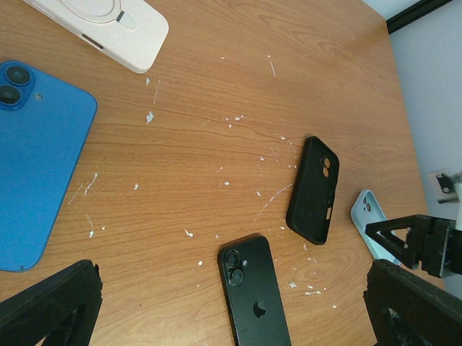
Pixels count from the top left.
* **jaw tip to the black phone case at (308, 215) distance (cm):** 31.3
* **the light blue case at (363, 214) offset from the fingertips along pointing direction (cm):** 33.7
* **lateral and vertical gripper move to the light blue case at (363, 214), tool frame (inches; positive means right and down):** +8.8, +7.6
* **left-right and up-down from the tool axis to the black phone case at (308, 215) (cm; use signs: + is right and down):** +10.5, +14.3
